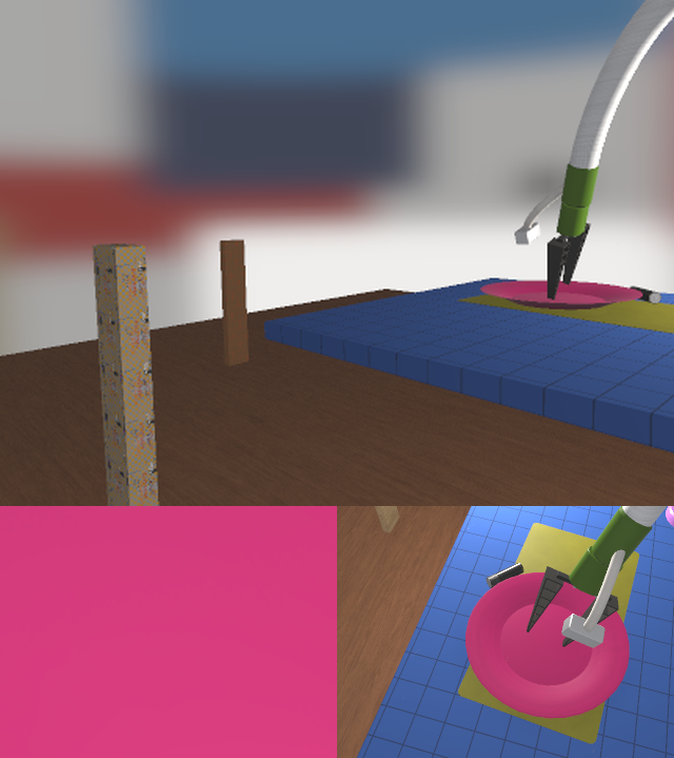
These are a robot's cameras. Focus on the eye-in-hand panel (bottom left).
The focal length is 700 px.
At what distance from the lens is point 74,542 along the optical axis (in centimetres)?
10.5

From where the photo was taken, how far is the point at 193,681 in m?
0.110

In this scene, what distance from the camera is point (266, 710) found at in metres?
0.112

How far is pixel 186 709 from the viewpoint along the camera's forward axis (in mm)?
110

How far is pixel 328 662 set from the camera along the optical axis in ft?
0.374

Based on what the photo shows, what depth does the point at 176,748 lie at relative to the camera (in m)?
0.109

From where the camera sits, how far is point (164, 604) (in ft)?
0.356
